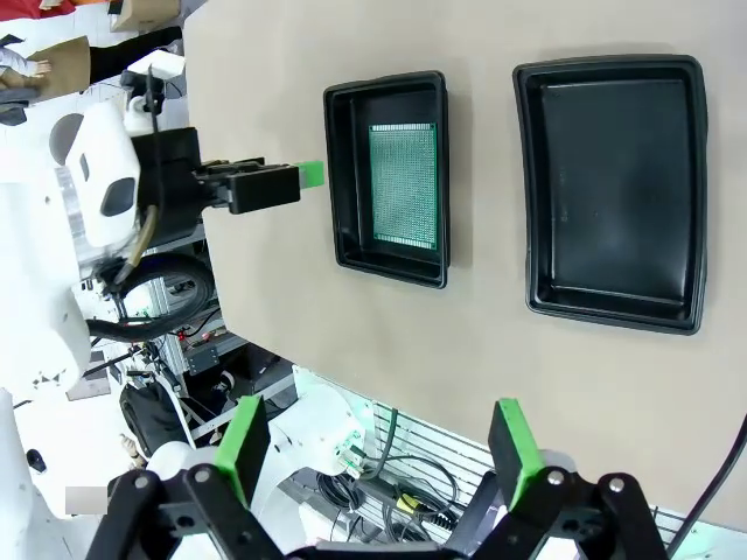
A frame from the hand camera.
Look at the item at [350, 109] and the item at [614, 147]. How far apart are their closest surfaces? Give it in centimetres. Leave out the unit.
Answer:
6.1
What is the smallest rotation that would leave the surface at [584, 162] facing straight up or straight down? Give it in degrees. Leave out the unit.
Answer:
0
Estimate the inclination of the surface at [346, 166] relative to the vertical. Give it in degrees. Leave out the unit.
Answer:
12
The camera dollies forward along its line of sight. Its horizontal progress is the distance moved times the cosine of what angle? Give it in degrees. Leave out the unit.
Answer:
44
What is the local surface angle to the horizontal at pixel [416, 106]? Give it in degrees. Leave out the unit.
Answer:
1
